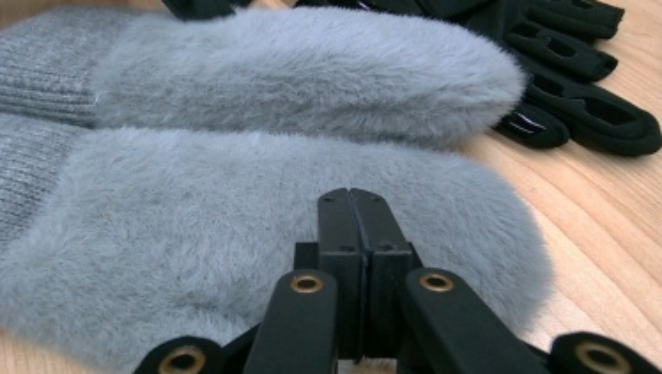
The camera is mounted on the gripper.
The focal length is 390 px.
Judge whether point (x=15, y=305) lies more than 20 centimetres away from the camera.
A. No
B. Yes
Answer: A
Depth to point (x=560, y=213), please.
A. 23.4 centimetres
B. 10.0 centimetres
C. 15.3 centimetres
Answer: C
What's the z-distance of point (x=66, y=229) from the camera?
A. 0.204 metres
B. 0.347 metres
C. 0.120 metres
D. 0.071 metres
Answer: C
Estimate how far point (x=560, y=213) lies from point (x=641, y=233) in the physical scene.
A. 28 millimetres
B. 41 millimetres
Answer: A
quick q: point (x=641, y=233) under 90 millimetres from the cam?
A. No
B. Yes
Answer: A
